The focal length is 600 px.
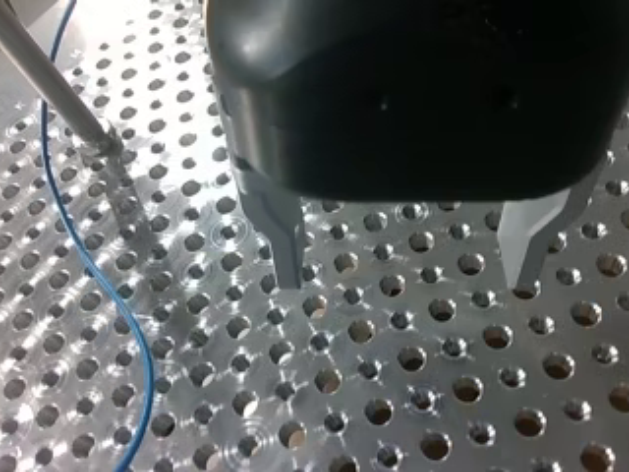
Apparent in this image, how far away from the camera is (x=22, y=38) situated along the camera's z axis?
0.236 meters

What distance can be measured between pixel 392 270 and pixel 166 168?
0.117 m

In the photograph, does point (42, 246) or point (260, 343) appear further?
point (42, 246)

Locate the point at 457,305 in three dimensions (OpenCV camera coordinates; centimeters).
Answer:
(4.8, 2.3, 19.6)

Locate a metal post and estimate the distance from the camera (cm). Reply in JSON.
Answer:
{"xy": [32, 79], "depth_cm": 24.8}

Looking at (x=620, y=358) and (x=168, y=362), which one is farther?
(x=168, y=362)

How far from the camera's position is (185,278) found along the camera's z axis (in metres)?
0.232

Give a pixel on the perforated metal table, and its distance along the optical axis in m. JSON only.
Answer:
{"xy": [624, 392], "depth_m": 0.170}

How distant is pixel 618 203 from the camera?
7.88 inches

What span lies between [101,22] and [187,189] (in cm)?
14.2

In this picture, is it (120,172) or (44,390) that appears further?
(120,172)

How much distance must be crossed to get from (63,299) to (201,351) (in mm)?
66

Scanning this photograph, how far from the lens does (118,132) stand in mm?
288

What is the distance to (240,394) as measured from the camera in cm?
20.1

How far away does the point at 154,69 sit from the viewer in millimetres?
308

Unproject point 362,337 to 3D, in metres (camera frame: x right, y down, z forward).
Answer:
(0.017, 0.035, 0.205)

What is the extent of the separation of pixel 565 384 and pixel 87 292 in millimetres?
178

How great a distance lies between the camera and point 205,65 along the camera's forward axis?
0.299m

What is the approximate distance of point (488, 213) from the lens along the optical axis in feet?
0.694
